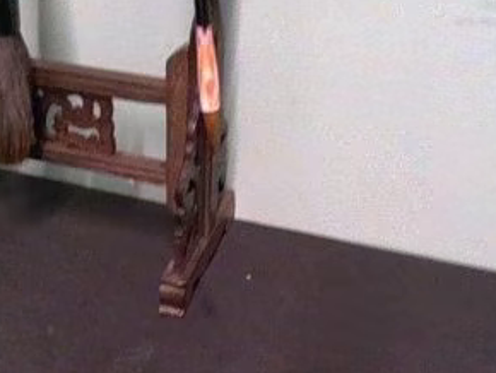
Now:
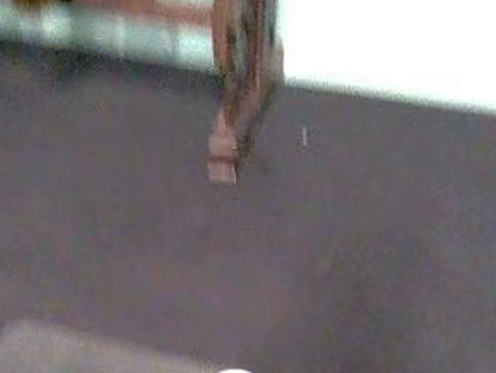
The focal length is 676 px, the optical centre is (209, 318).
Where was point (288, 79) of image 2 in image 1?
[237, 214]
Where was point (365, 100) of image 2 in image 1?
[306, 243]
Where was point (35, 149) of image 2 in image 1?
[2, 281]
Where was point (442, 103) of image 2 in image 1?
[375, 248]
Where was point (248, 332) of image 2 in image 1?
out of view
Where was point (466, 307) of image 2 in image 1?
out of view
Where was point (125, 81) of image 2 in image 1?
[91, 216]
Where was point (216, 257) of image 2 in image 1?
out of view
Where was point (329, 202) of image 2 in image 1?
[266, 342]
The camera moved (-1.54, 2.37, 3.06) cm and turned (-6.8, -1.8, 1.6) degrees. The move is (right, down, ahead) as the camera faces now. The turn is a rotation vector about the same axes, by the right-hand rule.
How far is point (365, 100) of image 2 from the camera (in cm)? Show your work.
In image 1: (306, 243)
Lens distortion: small
Without the rotation = (306, 243) rotated by (6.8, 1.8, -1.6) degrees = (327, 157)
Parallax in y = 157 - 100 = 57 px
Pixels from centre = 157 - 318 = -161 px
Depth = (focal length × move down - pixels from centre × move ahead) / parallax = (676 × 2.37 - (-161) × 3.06) / 57 = (1602.12 - (-492.66)) / 57 = 2094.78 / 57 = 36.8 cm
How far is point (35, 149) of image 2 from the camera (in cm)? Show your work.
In image 1: (2, 281)
Lens distortion: small
Without the rotation = (2, 281) rotated by (6.8, 1.8, -1.6) degrees = (20, 206)
Parallax in y = 206 - 149 = 57 px
Pixels from centre = 206 - 318 = -112 px
Depth = (focal length × move down - pixels from centre × move ahead) / parallax = (676 × 2.37 - (-112) × 3.06) / 57 = (1602.12 - (-342.72)) / 57 = 1944.84 / 57 = 34.1 cm
